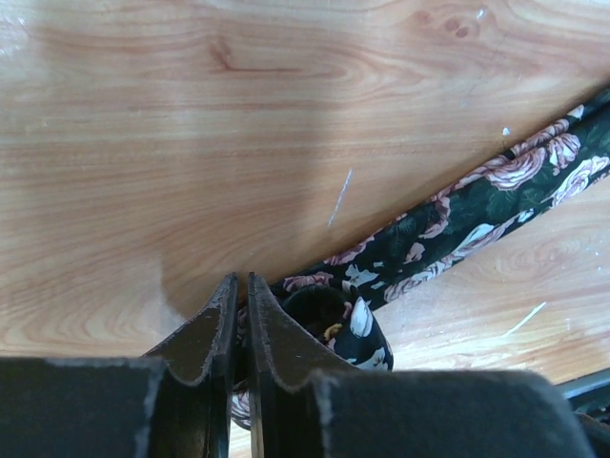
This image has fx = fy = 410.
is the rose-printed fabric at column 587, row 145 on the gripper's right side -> Yes
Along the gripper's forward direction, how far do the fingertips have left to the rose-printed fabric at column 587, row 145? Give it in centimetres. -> 4 centimetres or so.
